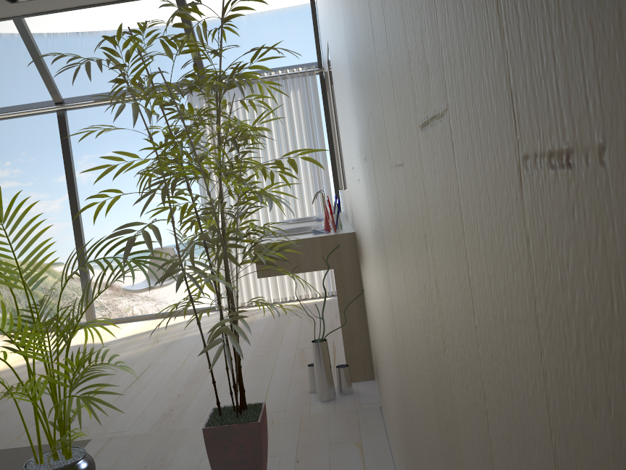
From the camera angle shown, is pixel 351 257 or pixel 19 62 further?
pixel 19 62

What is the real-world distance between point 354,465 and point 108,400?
5.79 ft

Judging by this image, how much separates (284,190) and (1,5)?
274 cm

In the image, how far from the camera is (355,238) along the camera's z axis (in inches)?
130

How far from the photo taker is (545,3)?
0.98ft

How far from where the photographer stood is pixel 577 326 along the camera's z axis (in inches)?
12.6

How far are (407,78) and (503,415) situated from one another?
0.41 meters

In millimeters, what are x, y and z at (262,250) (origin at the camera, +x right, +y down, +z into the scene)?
(-168, 51, 2136)

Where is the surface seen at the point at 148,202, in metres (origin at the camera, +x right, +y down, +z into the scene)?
(-0.49, -0.10, 1.90)

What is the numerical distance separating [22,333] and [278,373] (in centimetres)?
190

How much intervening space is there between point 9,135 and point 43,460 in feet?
46.5

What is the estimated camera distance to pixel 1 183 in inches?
573

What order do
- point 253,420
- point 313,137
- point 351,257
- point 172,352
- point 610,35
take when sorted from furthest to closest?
point 313,137, point 172,352, point 351,257, point 253,420, point 610,35

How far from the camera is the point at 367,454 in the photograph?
8.15 feet

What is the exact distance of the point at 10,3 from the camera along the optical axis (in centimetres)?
482

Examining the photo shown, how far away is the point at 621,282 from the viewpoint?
0.26 meters

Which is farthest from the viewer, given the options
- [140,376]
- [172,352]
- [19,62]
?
[19,62]

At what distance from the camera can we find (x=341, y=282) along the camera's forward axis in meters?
3.33

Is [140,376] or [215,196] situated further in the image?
[215,196]

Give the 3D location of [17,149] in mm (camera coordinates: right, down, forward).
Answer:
(-6928, -1990, 14737)

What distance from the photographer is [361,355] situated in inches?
132

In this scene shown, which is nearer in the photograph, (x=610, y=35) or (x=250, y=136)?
(x=610, y=35)

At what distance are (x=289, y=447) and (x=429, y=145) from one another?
2.19 m
